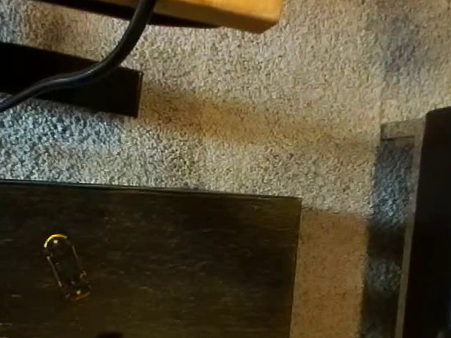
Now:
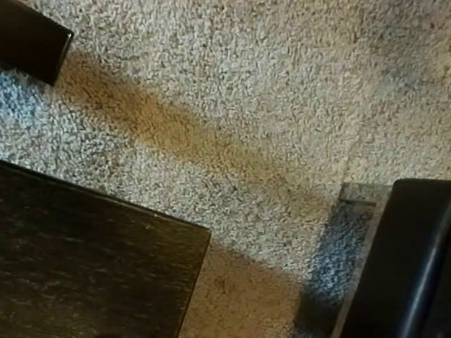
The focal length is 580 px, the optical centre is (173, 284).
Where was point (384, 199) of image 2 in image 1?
[420, 130]
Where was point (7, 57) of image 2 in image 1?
[98, 105]
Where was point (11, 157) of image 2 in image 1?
[111, 179]
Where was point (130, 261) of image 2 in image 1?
[250, 235]
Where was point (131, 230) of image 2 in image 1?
[245, 213]
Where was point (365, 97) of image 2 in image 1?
[383, 47]
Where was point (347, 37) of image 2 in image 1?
[355, 1]
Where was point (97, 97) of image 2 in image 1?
[165, 113]
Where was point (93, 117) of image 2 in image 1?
[166, 130]
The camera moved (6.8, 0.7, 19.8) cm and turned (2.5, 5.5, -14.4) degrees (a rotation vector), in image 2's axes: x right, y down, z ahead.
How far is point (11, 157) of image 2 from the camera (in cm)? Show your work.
Match in image 1: (111, 179)
Lens distortion: small
With the camera's turn undone = (111, 179) rotated by (-2.5, -5.5, 14.4) degrees = (80, 184)
Disparity in x = 80 − 11 = 69 px
Pixels from centre = 80 − 173 = -93 px
Depth = (focal length × move right − pixels from centre × move ahead) ÷ disparity = (580 × 6.8 − (-93) × 19.8) ÷ 69 = (3944 − (-1841.4)) ÷ 69 = 5785.4 ÷ 69 = 83.8 cm
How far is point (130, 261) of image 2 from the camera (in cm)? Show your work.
Match in image 1: (250, 235)
Lens distortion: small
With the camera's turn undone = (250, 235) rotated by (-2.5, -5.5, 14.4) degrees = (201, 274)
Disparity in x = 201 − 130 = 71 px
Pixels from centre = 201 − 173 = 28 px
Depth = (focal length × move right − pixels from centre × move ahead) ÷ disparity = (580 × 6.8 − 28 × 19.8) ÷ 71 = (3944 − 554.4) ÷ 71 = 3389.6 ÷ 71 = 47.7 cm
